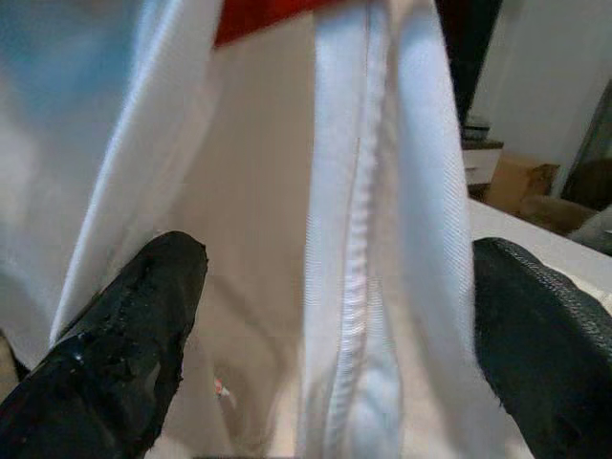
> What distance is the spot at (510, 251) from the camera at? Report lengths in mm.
The spot at (510, 251) sits about 82 mm away.
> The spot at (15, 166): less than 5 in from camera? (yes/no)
Yes.
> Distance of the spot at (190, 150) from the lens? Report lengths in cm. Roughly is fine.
Estimated at 9 cm.
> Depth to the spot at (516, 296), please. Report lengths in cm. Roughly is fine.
That's 7 cm.
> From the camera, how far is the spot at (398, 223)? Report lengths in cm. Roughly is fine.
Around 9 cm.
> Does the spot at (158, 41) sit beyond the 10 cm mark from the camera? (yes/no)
No.
